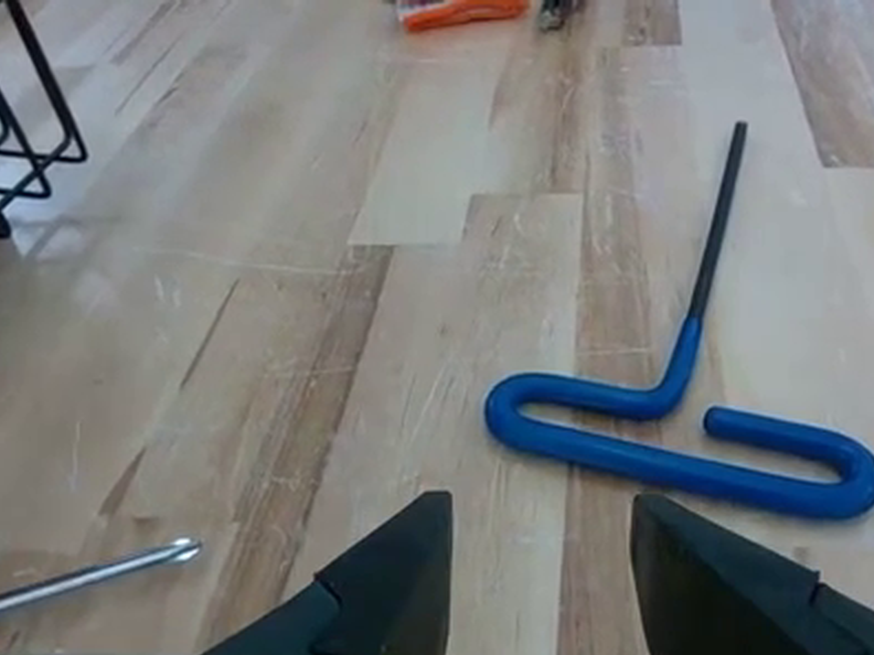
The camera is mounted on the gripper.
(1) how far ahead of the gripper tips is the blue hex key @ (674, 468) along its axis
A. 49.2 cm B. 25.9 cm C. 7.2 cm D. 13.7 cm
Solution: C. 7.2 cm
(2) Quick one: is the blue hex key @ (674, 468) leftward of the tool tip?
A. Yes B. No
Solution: B. No
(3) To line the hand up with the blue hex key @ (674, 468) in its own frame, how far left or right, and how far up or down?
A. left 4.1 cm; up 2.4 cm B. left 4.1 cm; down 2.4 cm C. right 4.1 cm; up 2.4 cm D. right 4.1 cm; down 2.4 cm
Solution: D. right 4.1 cm; down 2.4 cm
